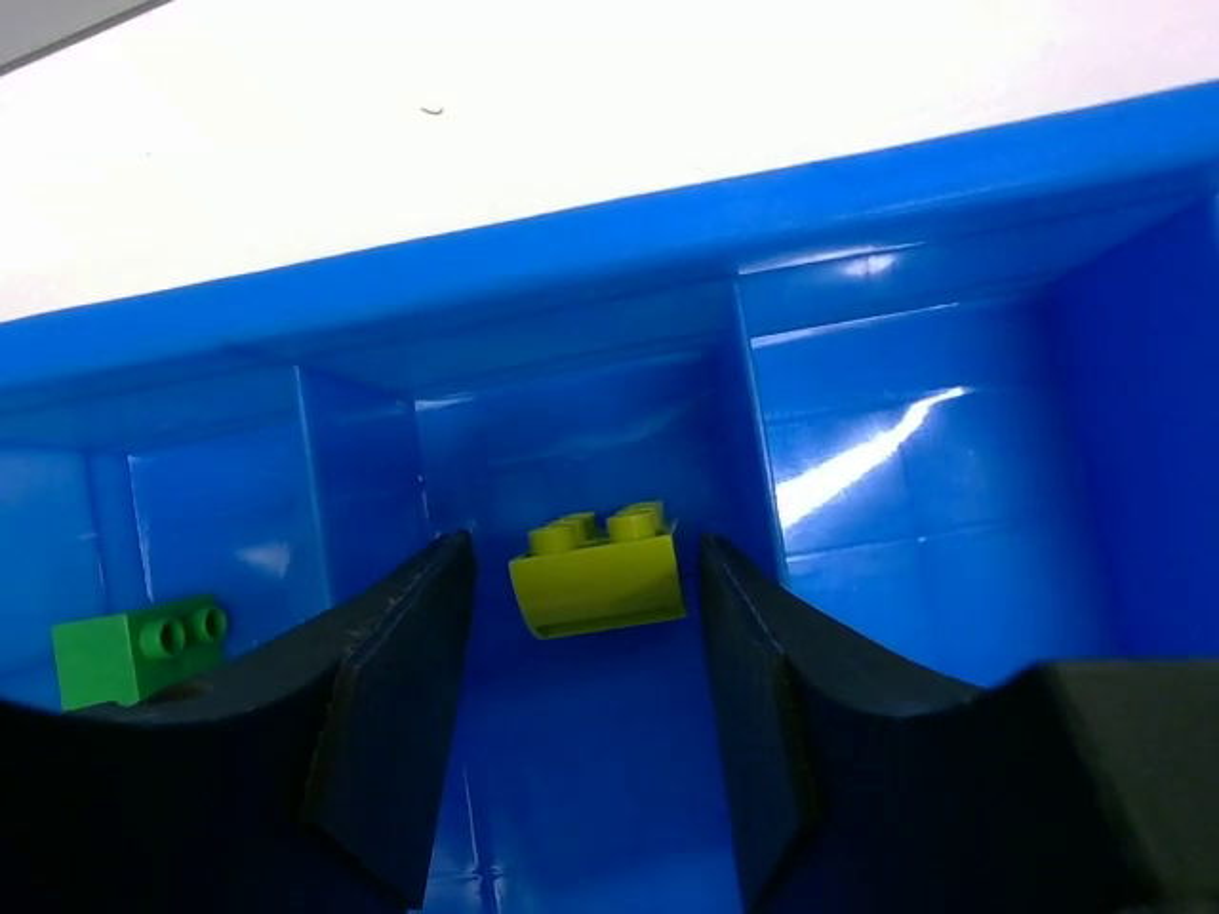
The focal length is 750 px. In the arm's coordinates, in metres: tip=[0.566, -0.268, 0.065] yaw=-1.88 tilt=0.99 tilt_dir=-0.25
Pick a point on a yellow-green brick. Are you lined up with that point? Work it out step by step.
Yellow-green brick: at (585, 579)
Going straight down, the gripper lands at: (583, 550)
Error right in the image: about 0.001 m
Error up in the image: about -0.006 m
Image right, in the arm's axes = (cos(yaw), sin(yaw)) = (cos(-1.88), sin(-1.88)) = (-0.304, -0.953)
Image up, in the arm's axes = (-sin(yaw), cos(yaw)) = (0.953, -0.304)
Move = error right * image right + error up * image up = 0.001 * (-0.304, -0.953) + (-0.006) * (0.953, -0.304) = (-0.006, 0.001) m
New position = tip + move = (0.566, -0.268) + (-0.006, 0.001) = (0.560, -0.267) m
Distance to move = sqrt((-0.006)^2 + 0.001^2) = 0.006 m
Lined up (within 0.02 m)? 0.006 < 0.02, so yes
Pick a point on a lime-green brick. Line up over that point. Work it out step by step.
Lime-green brick: at (120, 657)
Going straight down, the gripper lands at: (583, 550)
Error right in the image: about -0.106 m
Error up in the image: about -0.023 m
Image right, in the arm's axes = (cos(yaw), sin(yaw)) = (cos(-1.88), sin(-1.88)) = (-0.304, -0.953)
Image up, in the arm's axes = (-sin(yaw), cos(yaw)) = (0.953, -0.304)
Move = error right * image right + error up * image up = -0.106 * (-0.304, -0.953) + (-0.023) * (0.953, -0.304) = (0.010, 0.108) m
New position = tip + move = (0.566, -0.268) + (0.010, 0.108) = (0.576, -0.160) m
Distance to move = sqrt(0.010^2 + 0.108^2) = 0.108 m
Lined up already (within 0.02 m)? 0.108 >= 0.02, so no
